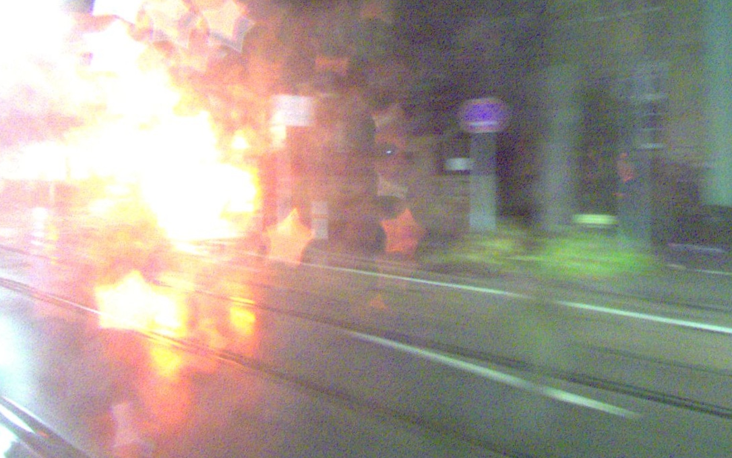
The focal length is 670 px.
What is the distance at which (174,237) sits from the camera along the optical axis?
1234 cm

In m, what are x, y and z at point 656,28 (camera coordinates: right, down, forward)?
(8.55, -5.70, 18.70)

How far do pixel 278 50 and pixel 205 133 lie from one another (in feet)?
144

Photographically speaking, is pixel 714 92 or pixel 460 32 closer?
pixel 460 32

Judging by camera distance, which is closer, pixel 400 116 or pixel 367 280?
pixel 400 116

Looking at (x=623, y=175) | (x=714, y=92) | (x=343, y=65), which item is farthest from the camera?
(x=343, y=65)

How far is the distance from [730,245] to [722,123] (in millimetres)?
6464

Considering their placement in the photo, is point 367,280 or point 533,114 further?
point 367,280

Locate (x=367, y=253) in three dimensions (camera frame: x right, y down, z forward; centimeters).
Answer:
(6, 50, 1488)

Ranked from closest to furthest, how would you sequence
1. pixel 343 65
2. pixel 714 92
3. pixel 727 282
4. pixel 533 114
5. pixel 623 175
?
pixel 727 282 < pixel 623 175 < pixel 533 114 < pixel 714 92 < pixel 343 65

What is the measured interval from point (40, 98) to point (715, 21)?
47.2 meters

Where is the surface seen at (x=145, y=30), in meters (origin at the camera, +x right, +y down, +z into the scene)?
(-12.70, -11.17, 39.24)

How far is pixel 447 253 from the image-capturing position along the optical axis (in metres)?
13.7

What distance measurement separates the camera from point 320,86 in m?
27.3

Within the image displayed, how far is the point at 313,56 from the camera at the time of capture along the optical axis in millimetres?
27536

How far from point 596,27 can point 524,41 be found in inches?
204

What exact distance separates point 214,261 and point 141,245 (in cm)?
145

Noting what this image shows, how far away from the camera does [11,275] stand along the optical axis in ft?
36.2

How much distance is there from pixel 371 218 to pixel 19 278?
10446 mm

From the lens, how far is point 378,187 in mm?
19283

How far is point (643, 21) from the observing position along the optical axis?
18993 millimetres

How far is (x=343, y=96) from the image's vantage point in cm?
2927

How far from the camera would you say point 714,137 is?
18.7m
